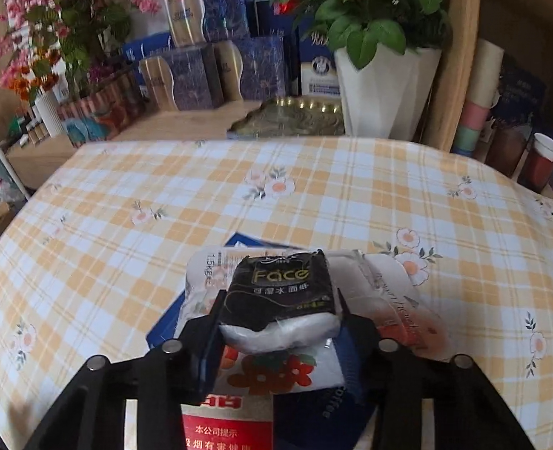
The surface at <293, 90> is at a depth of 58.6 cm.
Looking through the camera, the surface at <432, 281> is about 21.3 cm away.
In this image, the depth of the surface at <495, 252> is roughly 22.3 cm.
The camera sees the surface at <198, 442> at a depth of 9.2 cm.
